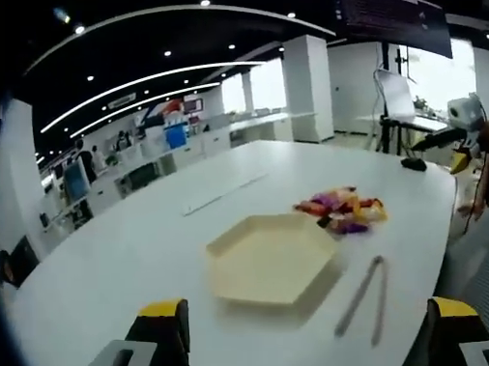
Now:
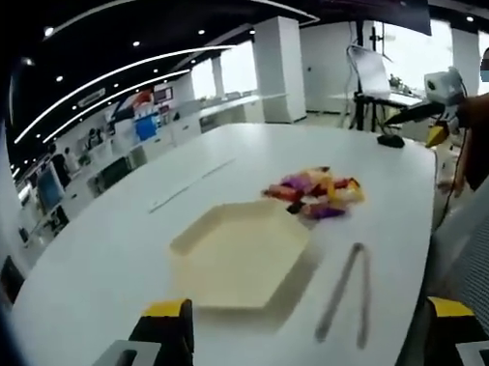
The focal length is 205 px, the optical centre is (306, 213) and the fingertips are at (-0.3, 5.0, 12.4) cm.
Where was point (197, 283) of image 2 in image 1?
[229, 282]
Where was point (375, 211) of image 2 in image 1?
[396, 229]
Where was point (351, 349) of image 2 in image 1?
[365, 346]
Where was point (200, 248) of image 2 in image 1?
[233, 252]
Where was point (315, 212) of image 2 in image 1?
[342, 227]
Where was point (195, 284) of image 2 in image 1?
[227, 283]
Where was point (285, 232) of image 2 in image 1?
[313, 243]
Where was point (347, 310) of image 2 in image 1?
[365, 313]
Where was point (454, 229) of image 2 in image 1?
[467, 247]
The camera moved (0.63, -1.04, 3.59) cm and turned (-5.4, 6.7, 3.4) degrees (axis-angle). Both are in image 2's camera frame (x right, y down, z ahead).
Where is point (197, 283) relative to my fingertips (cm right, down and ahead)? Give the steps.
Same point in image 1: (229, 282)
Lens distortion: too large to triangulate
Depth by eye ~ 24.3 cm
Right of the camera ~ -15.1 cm
Down from the camera ~ 9.7 cm
Offset = (right, down, depth) - fingertips = (-15.1, 9.7, 24.3) - (-0.3, 5.0, 12.4) = (-14.8, 4.7, 11.9) cm
Would closing now pinch that exact spot? no
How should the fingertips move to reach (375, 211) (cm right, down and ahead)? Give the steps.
Same point in image 1: (396, 229)
Lens distortion: small
With the camera's turn undone = (396, 229) rotated by (5.4, -6.7, -3.4) degrees = (369, 205)
Shift in x = 369 - 375 = -6 px, too small to triangulate
Depth by eye ~ 35.4 cm
Right of the camera ~ 12.4 cm
Down from the camera ~ -0.5 cm
Offset = (right, down, depth) - fingertips = (12.4, -0.5, 35.4) - (-0.3, 5.0, 12.4) = (12.7, -5.5, 23.0) cm
Would closing now pinch that exact spot? no
